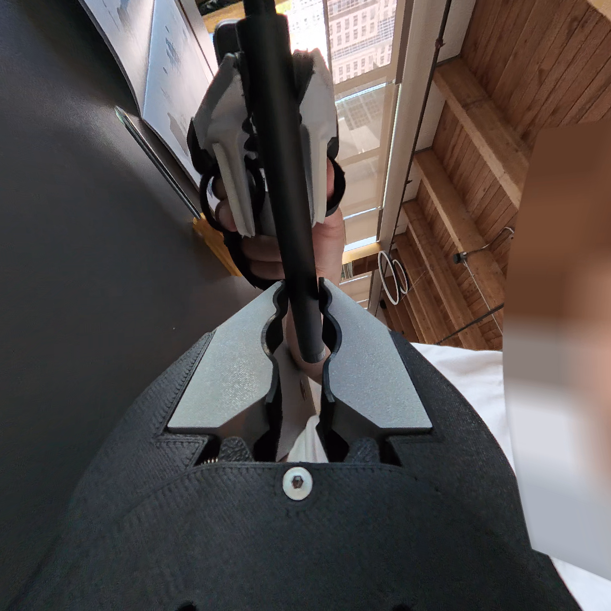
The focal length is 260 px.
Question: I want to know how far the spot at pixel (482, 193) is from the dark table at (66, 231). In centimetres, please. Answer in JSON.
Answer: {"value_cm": 427.3}

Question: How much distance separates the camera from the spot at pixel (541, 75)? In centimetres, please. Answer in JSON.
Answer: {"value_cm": 221.9}

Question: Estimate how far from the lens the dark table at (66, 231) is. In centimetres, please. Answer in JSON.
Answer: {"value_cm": 9.4}

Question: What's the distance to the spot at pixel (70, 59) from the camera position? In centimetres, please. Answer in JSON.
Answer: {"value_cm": 12.1}

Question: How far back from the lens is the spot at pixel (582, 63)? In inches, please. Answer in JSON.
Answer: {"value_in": 75.0}

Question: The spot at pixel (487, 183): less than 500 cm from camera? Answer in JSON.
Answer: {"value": true}

